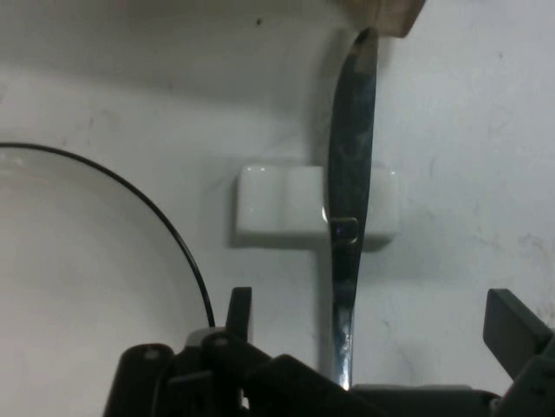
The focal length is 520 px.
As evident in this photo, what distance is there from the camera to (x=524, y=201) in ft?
0.791

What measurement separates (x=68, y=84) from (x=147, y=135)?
0.046m

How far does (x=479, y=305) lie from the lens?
0.234 m

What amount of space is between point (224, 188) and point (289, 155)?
3.4 cm

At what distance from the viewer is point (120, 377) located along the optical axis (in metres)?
0.111

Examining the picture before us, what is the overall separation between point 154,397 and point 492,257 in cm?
18.0

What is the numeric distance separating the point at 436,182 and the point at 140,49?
155mm

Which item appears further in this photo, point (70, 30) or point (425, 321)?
point (70, 30)

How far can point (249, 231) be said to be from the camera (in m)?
0.228

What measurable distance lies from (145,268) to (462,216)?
146mm

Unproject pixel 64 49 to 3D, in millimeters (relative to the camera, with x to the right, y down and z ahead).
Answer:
(-103, -77, 256)

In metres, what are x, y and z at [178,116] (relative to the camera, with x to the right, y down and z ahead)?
(-0.048, -0.043, 0.250)

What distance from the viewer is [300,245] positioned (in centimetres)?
23.9

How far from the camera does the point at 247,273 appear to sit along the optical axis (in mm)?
238

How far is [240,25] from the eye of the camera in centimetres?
25.7

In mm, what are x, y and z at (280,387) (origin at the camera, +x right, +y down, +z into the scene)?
(0, 36, 105)

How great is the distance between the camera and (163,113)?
25.1cm

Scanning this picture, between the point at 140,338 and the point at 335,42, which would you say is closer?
the point at 140,338

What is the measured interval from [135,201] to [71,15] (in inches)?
3.96

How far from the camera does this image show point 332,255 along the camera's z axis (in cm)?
22.6

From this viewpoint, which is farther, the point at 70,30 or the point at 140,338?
the point at 70,30
